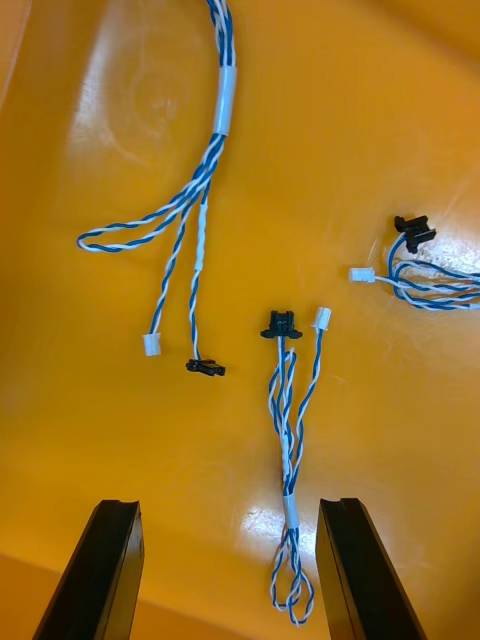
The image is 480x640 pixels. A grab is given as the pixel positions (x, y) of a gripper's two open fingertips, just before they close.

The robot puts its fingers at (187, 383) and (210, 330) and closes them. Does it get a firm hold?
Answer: Yes

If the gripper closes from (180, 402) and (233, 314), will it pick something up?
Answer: Yes

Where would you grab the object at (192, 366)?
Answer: [[194, 390], [219, 329]]

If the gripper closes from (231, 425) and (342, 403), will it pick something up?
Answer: Yes

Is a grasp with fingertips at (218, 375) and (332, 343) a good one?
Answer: No

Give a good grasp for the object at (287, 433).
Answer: [[232, 426], [336, 422]]

